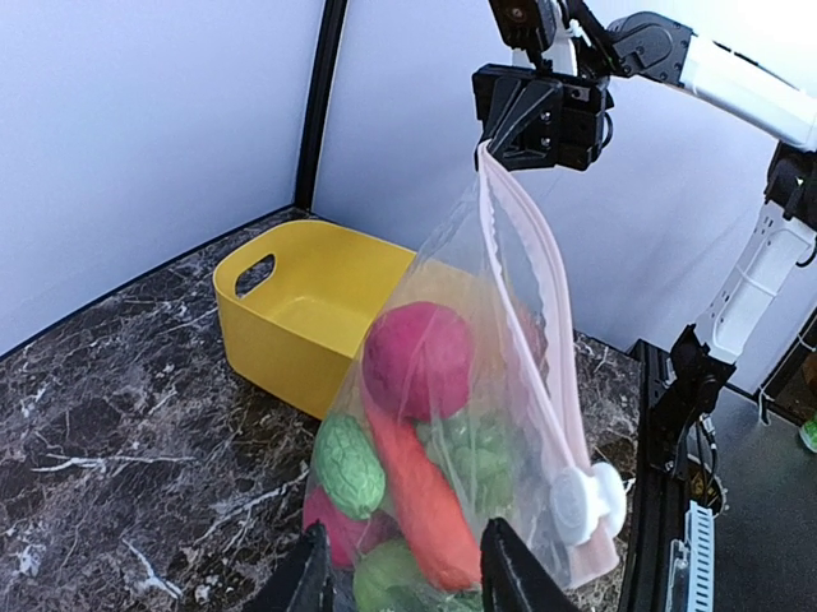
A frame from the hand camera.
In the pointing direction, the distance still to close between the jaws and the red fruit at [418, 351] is 15 centimeters.
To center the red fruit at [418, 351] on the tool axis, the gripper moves 1 centimeter right and 4 centimeters down.
